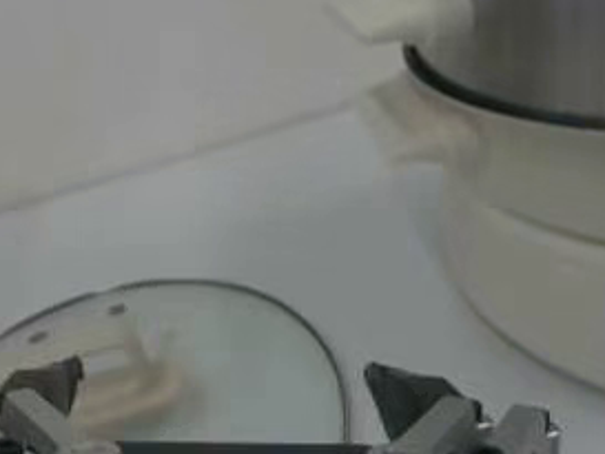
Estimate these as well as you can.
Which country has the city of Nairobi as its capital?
Nairobi is the capital of Kenya.
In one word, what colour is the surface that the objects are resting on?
White
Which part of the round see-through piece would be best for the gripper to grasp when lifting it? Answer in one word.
Handle
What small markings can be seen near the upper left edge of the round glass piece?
two small dark ovals
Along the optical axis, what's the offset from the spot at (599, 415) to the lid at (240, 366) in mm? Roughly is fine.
67 mm
